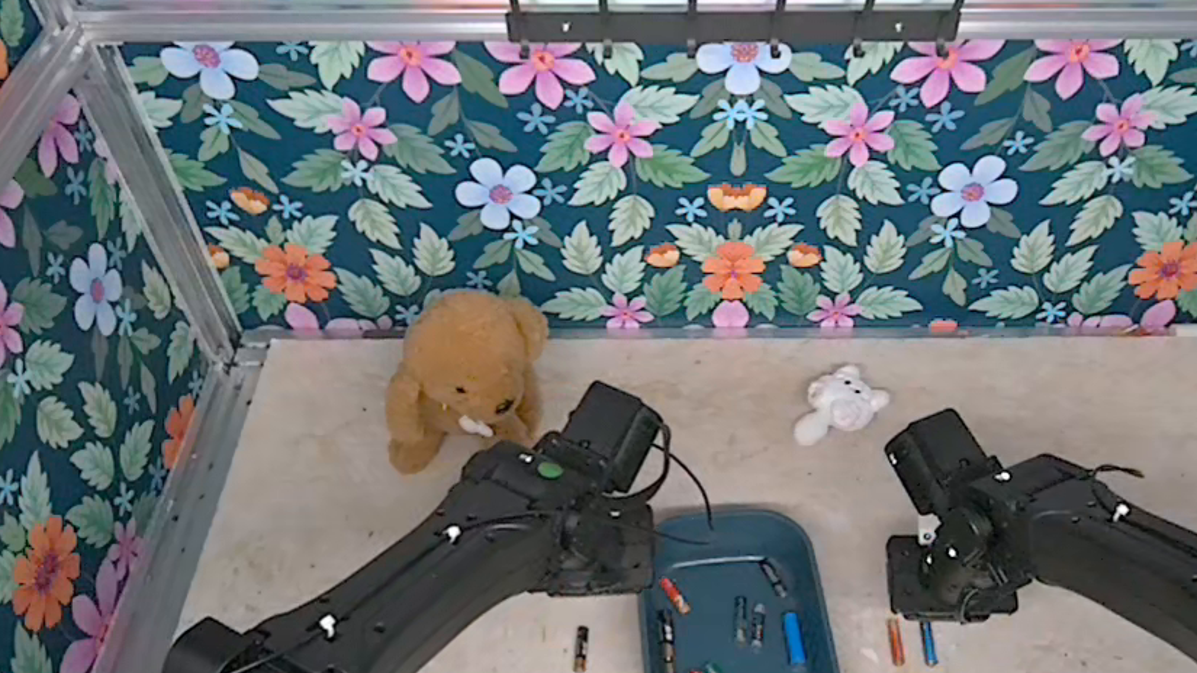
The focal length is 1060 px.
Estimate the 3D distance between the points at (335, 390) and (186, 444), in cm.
18.1
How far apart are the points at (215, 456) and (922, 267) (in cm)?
81.1
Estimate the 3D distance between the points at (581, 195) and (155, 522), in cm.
57.2
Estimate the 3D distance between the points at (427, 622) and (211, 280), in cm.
70.1
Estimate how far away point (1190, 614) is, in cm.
56.1
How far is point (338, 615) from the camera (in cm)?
51.9
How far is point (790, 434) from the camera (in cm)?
112.9
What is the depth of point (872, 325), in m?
1.25
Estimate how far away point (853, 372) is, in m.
1.15
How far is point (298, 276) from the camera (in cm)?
121.1
